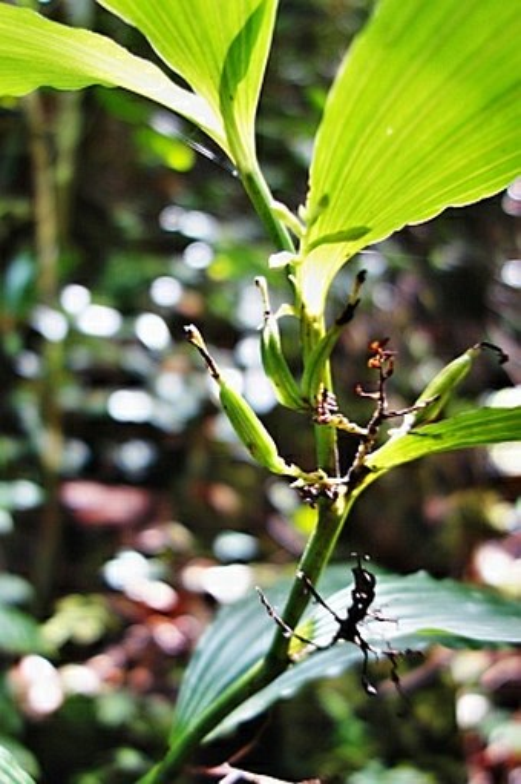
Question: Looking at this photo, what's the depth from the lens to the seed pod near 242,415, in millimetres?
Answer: 254

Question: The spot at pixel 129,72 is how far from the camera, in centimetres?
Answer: 24.6

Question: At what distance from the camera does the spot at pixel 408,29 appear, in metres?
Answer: 0.209

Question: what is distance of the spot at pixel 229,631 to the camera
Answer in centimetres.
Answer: 36.4

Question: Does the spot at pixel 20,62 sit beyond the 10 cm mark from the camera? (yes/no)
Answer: Yes

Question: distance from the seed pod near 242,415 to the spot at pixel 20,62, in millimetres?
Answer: 77

